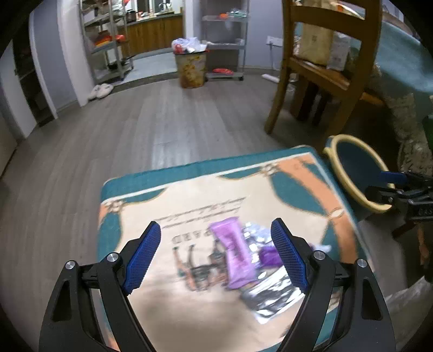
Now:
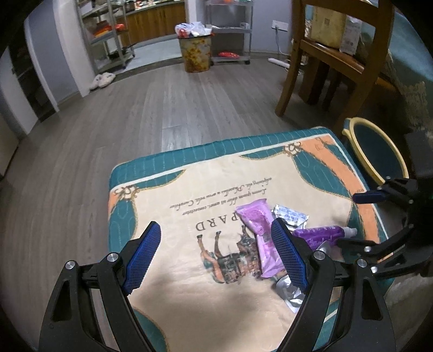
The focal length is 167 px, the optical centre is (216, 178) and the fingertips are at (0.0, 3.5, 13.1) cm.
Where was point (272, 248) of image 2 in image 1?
[240, 262]
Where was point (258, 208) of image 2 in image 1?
[229, 225]
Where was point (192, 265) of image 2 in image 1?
[168, 273]
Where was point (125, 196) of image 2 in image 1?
[113, 209]
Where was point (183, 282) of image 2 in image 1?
[159, 287]
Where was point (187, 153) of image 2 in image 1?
[169, 173]
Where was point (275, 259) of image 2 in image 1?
[242, 272]
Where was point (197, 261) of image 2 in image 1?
[172, 270]
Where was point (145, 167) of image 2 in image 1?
[132, 184]
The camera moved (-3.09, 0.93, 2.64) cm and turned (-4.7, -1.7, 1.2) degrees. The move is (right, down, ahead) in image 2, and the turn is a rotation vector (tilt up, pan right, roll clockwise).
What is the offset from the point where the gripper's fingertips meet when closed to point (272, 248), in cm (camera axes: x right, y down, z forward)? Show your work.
Same point in image 1: (240, 262)
Lens distortion: too large to triangulate
Depth ≈ 19.7 cm
Right of the camera ≈ 7.4 cm
Down from the camera ≈ 9.2 cm
Offset = (right, down, depth) − fingertips = (7.4, 9.2, 19.7) − (0.0, 3.5, 13.1) = (7.4, 5.7, 6.6) cm
Between the fingers? no
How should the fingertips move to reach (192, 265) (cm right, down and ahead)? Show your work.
Same point in image 1: (168, 273)
Lens distortion: too large to triangulate
Depth ≈ 20.0 cm
Right of the camera ≈ -3.3 cm
Down from the camera ≈ 11.7 cm
Offset = (right, down, depth) − fingertips = (-3.3, 11.7, 20.0) − (0.0, 3.5, 13.1) = (-3.3, 8.2, 6.9) cm
Between the fingers? no
